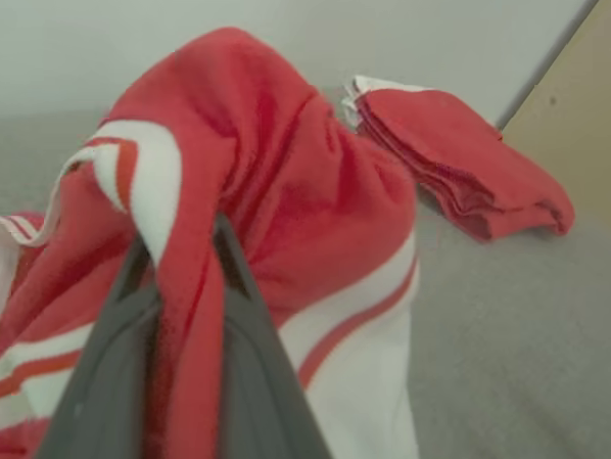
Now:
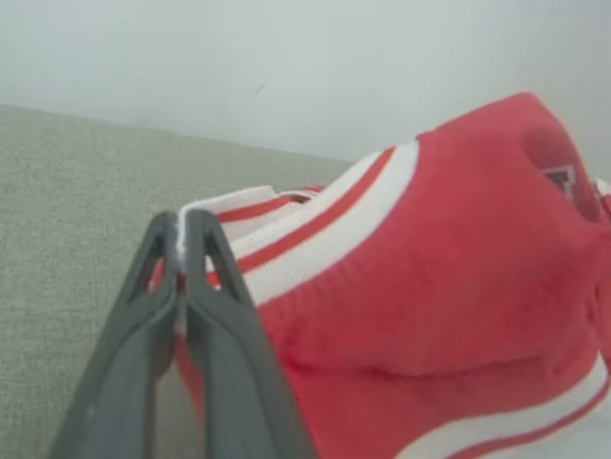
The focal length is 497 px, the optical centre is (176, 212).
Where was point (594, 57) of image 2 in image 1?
out of view
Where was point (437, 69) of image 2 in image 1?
out of view
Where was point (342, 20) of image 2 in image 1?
out of view
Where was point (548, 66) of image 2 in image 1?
out of view
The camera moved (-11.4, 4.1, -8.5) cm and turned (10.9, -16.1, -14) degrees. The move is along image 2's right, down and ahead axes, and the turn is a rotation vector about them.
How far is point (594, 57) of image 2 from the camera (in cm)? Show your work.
In image 1: out of view, so can't triangulate
Depth ≈ 59.8 cm
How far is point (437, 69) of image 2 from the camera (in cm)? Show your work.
In image 1: out of view, so can't triangulate
Depth ≈ 57.0 cm
